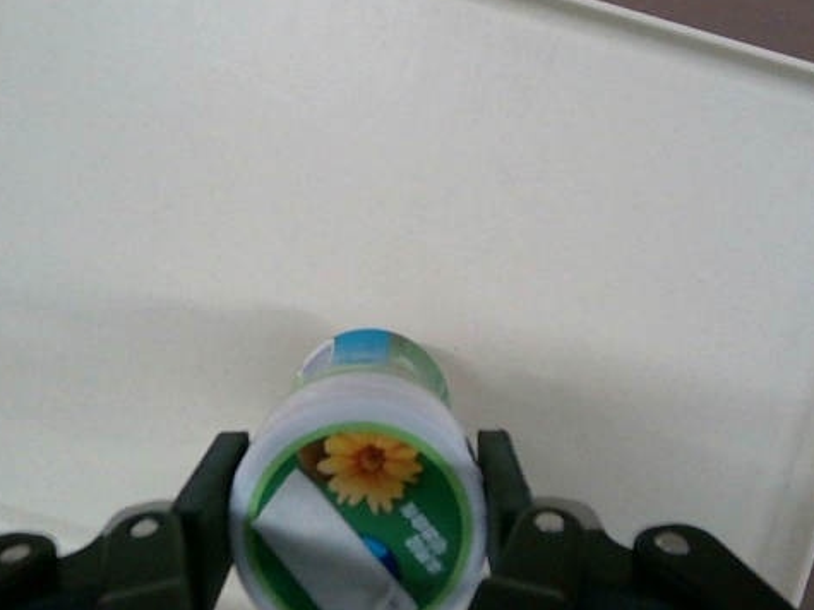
Judging by the image, how wide do you think the yellow flower is, in centimeters?
Answer: 1.7 cm.
Is the yellow flower or is the tray the farther one from the camera?
(1) the tray (2) the yellow flower
Answer: 1
How much distance lies between the tray at (x=203, y=132) and the yellow flower at (x=367, y=466), point to point?
(1) 11.4 cm (2) 24.4 cm (3) 16.7 cm
Answer: 3
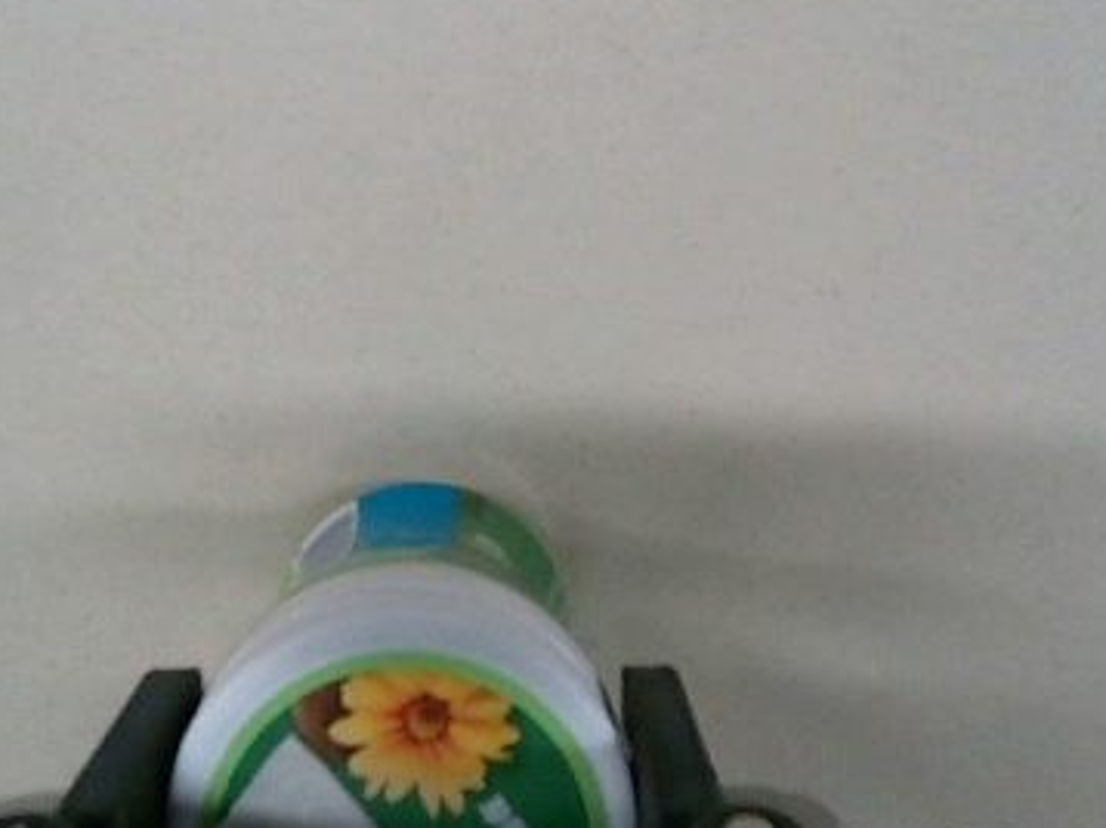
Is the yellow flower or is the tray the farther one from the camera?
(1) the yellow flower (2) the tray
Answer: 2
How much distance lies between the tray at (x=143, y=60) and the yellow flower at (x=430, y=730), point to point?
(1) 13.2 cm (2) 25.6 cm
Answer: 1
